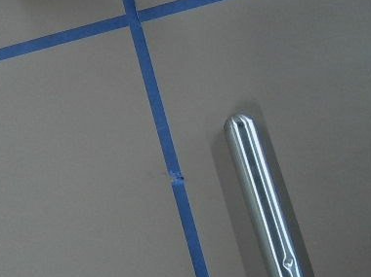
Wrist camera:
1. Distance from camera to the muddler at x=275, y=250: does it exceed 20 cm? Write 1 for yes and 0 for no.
1
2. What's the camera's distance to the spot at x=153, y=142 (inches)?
The z-distance from the camera to the spot at x=153, y=142 is 14.4 in.
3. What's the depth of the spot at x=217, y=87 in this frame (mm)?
From where the picture was taken, the spot at x=217, y=87 is about 374 mm away.
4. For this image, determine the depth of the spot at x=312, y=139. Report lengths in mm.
The spot at x=312, y=139 appears at a camera distance of 374 mm.
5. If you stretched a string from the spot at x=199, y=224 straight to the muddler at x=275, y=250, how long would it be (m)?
Between the spot at x=199, y=224 and the muddler at x=275, y=250, the distance is 0.061 m.
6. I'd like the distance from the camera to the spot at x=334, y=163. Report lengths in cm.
Along the camera's viewing axis, the spot at x=334, y=163 is 37.4 cm out.
